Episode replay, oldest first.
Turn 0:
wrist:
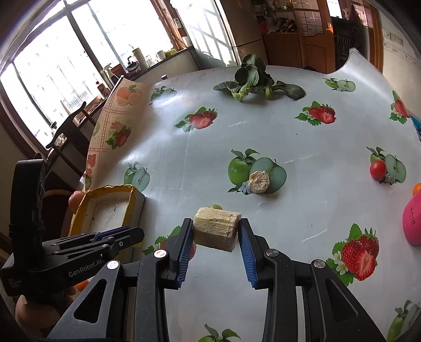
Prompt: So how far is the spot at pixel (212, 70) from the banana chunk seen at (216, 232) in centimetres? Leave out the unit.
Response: 44.5

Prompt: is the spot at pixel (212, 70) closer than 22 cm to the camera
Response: no

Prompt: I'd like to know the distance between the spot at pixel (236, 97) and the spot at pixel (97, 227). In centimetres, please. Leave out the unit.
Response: 43.3

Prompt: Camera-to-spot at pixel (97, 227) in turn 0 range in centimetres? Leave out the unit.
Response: 29.5

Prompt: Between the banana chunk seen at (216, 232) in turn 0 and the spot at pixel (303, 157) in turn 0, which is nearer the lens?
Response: banana chunk seen at (216, 232) in turn 0

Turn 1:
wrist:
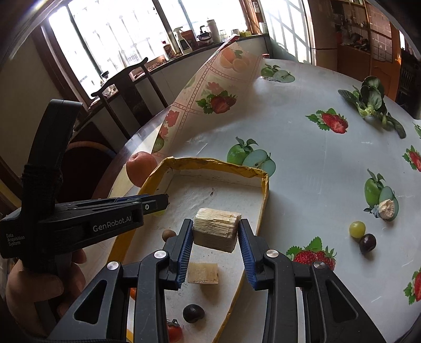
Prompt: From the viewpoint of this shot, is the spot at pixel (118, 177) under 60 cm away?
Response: yes

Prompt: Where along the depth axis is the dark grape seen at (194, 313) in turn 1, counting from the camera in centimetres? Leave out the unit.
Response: 14.6

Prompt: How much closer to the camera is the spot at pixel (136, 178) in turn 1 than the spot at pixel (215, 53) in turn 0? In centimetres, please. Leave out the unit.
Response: 91.2

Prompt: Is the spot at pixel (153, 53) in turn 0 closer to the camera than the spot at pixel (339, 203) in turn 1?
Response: no

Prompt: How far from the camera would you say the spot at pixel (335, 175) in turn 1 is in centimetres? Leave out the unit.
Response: 20.5

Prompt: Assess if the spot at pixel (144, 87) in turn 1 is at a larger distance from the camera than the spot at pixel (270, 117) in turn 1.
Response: yes

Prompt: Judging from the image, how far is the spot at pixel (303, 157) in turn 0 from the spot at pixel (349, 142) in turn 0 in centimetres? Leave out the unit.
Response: 10.3

